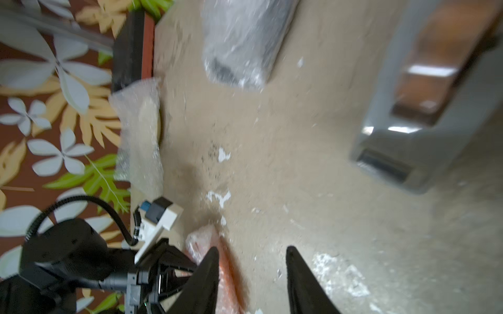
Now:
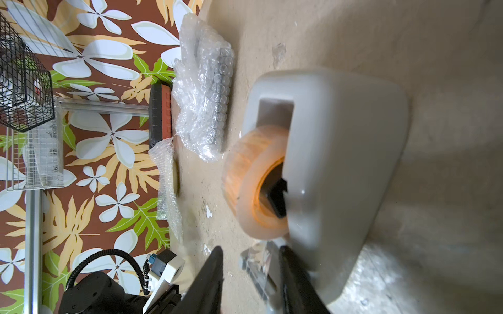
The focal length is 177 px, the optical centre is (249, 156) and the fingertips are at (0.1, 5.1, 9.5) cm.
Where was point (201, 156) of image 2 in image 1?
[242, 82]
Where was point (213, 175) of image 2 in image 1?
[239, 112]
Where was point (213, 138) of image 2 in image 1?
[268, 60]
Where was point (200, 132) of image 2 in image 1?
[251, 53]
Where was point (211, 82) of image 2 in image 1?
out of view
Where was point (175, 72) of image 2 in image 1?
out of view
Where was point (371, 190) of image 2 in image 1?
out of view
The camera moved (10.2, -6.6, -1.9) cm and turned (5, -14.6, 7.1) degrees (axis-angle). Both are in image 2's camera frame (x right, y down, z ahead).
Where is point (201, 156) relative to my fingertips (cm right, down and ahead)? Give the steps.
Match in image 1: (242, 82)
Lens distortion: small
With the camera's turn undone = (242, 82) rotated by (-5, 14.6, -7.1) degrees = (279, 97)
Disparity in x = 279 − 201 = 78 px
Pixels from centre = 279 − 249 = 30 px
Depth = (focal length × move right − pixels from centre × move ahead) ÷ disparity = (177 × 10.2 − 30 × (-1.9)) ÷ 78 = (1805.4 − (-57)) ÷ 78 = 1862.4 ÷ 78 = 23.9 cm
Right of the camera = (x − centre x) × depth ÷ focal length = (201 − 249) × 23.9 ÷ 177 = -6.5 cm
Down from the camera = (y − centre y) × depth ÷ focal length = (156 − 156) × 23.9 ÷ 177 = 0.0 cm
Offset = (right, down, depth) − fingertips = (-6.5, 0.0, 23.9) − (0.1, 5.1, 9.5) = (-6.6, -5.1, 14.4) cm
Between the fingers? no
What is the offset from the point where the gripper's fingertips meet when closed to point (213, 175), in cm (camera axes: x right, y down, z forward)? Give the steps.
Match in image 1: (239, 112)
Lens distortion: small
With the camera's turn undone = (239, 112) rotated by (-5, 14.6, -7.1) degrees = (280, 126)
Disparity in x = 280 − 213 = 67 px
Pixels from centre = 280 − 249 = 31 px
Depth = (focal length × move right − pixels from centre × move ahead) ÷ disparity = (177 × 10.2 − 31 × (-1.9)) ÷ 67 = (1805.4 − (-58.9)) ÷ 67 = 1864.3 ÷ 67 = 27.8 cm
Right of the camera ≈ -5.8 cm
Down from the camera ≈ 2.9 cm
Offset = (right, down, depth) − fingertips = (-5.8, 2.9, 27.8) − (0.1, 5.1, 9.5) = (-5.9, -2.2, 18.3) cm
Between the fingers? no
